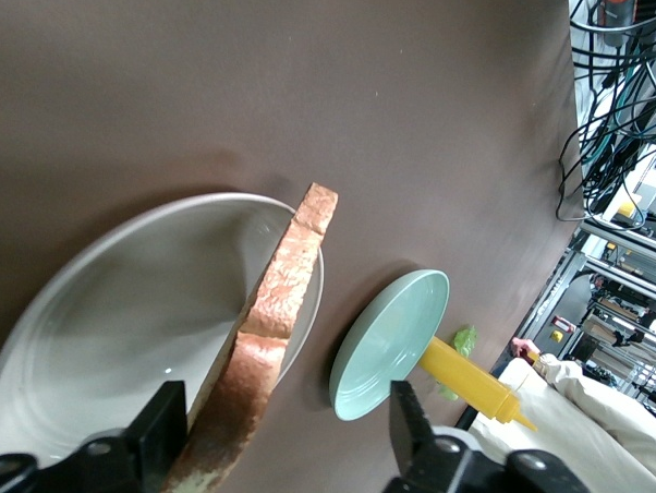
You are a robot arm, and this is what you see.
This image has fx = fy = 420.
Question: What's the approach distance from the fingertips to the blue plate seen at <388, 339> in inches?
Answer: 13.5 inches

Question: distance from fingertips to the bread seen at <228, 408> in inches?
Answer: 1.4 inches

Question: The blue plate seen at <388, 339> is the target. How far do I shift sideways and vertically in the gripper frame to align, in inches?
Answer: 3.9 inches to the right and 3.7 inches down

